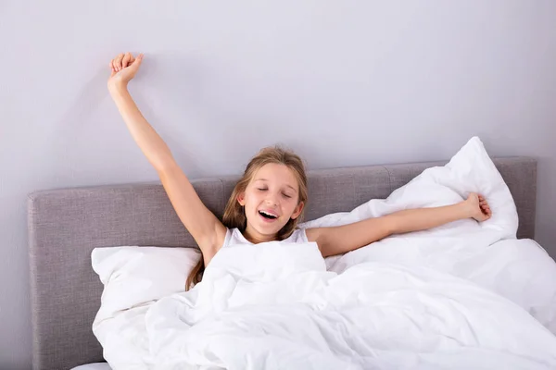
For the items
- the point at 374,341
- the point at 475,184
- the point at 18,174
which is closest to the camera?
the point at 374,341

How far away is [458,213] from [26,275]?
4.40ft

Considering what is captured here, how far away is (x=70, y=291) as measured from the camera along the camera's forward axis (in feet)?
6.01

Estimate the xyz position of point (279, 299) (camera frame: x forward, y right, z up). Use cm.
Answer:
(167, 0, -29)

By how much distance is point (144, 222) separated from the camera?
1.91 m

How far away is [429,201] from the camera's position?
2.13 m

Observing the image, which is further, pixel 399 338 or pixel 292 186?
pixel 292 186

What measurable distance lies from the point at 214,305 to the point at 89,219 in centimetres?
46

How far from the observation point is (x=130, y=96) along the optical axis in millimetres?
1875

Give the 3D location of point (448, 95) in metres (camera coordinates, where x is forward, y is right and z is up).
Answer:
(2.38, 0.63, 0.33)

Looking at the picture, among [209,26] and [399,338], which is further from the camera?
[209,26]

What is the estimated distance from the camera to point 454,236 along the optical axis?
2.07 meters

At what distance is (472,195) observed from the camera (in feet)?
6.96

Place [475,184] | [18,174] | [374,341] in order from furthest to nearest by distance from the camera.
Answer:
1. [475,184]
2. [18,174]
3. [374,341]

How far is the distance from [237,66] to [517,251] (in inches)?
41.3

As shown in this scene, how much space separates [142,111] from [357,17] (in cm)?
79

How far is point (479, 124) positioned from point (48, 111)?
1533 mm

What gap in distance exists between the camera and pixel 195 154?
2.05 meters

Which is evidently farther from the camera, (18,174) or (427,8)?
(427,8)

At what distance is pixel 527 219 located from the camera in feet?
8.04

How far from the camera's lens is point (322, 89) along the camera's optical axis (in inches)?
85.7

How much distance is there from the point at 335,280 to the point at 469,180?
734 mm

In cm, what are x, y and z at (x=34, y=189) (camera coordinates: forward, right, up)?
(188, -70, -1)
